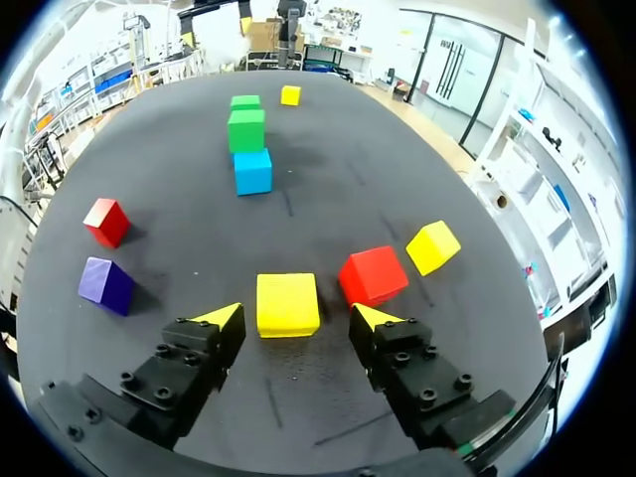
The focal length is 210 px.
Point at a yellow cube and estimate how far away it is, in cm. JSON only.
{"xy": [287, 304], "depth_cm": 9.9}
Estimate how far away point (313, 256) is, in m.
0.152
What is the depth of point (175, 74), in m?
2.076
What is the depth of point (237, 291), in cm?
12.9
